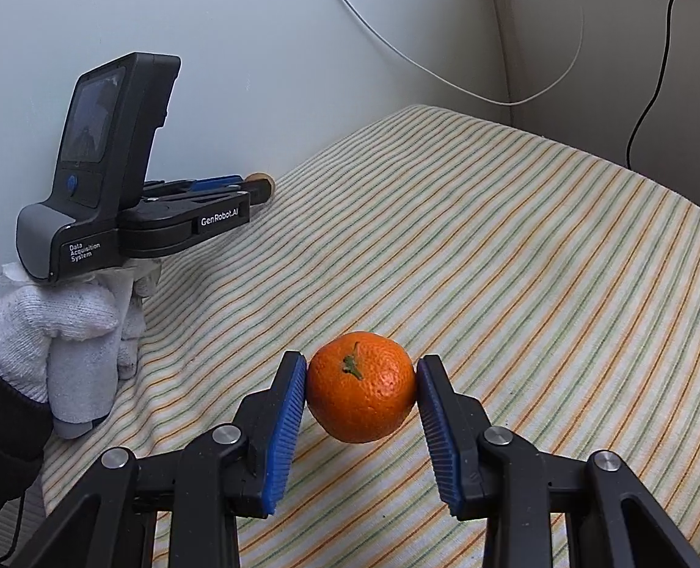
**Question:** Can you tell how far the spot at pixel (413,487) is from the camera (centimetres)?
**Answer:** 12.6 centimetres

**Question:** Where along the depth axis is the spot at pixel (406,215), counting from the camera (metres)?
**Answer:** 0.230 metres

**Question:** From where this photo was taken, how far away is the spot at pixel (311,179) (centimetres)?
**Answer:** 29.5 centimetres

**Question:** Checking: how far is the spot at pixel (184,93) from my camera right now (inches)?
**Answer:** 9.5 inches

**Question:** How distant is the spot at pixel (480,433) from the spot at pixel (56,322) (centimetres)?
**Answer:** 18.1 centimetres

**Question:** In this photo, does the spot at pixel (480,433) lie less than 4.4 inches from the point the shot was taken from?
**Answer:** yes

